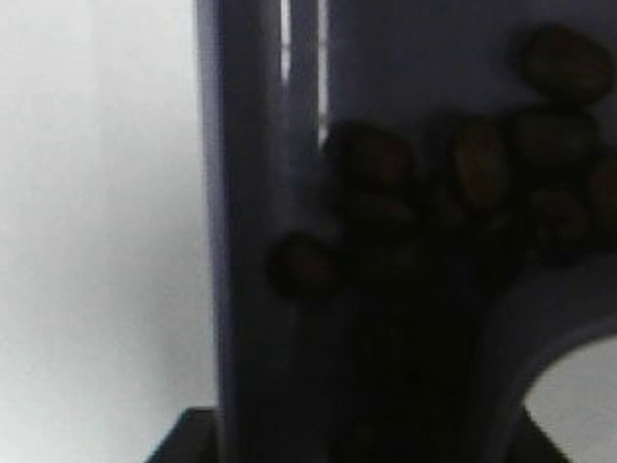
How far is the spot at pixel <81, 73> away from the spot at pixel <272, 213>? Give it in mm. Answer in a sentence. Between the spot at pixel <81, 73> and the spot at pixel <272, 213>, the distance is 41 millimeters.
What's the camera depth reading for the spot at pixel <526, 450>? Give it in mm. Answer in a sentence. From the lens, the spot at pixel <526, 450> is about 103 millimeters away.
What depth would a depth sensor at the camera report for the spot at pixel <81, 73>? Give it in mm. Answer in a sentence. Along the camera's viewing axis, the spot at pixel <81, 73> is 146 millimeters out.
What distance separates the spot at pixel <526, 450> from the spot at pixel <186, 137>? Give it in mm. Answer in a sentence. Taking depth into account, the spot at pixel <526, 450> and the spot at pixel <186, 137> are 73 millimeters apart.
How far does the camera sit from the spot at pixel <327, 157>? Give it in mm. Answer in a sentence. The spot at pixel <327, 157> lies at roughly 126 millimeters from the camera.
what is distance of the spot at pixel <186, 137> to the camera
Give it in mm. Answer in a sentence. As far as I can tell, the spot at pixel <186, 137> is 149 millimeters from the camera.
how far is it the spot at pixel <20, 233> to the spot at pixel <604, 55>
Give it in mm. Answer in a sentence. The spot at pixel <20, 233> and the spot at pixel <604, 55> are 94 millimeters apart.
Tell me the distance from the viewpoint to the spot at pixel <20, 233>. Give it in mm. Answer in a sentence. The spot at pixel <20, 233> appears at a camera distance of 156 millimeters.
